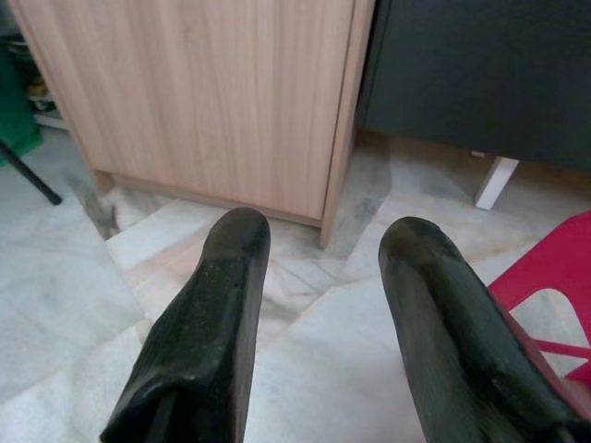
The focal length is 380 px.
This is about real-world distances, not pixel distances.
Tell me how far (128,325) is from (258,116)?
44.3cm

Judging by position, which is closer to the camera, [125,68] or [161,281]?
[125,68]

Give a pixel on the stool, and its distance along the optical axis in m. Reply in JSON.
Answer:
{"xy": [554, 285], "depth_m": 0.356}

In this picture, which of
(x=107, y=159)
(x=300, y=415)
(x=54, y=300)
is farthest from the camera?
(x=107, y=159)

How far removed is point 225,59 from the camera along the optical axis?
0.580 m

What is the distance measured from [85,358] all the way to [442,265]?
725mm

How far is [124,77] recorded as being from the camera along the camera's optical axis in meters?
0.650

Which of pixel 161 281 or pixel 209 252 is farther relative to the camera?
pixel 161 281

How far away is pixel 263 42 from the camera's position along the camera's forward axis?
54.6cm

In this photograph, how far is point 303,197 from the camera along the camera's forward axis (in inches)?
29.31

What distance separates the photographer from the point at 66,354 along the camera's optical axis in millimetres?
645

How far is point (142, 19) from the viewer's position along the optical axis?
567 mm

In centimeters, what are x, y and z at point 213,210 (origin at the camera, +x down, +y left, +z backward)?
(-2.2, 19.6, -88.8)

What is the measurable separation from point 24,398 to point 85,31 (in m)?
0.596

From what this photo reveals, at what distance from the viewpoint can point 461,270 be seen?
2.90 inches

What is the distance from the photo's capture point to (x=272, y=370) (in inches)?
25.38

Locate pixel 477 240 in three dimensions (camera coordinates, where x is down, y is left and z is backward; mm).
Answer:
(48, -427, -883)

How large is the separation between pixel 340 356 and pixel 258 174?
1.215ft
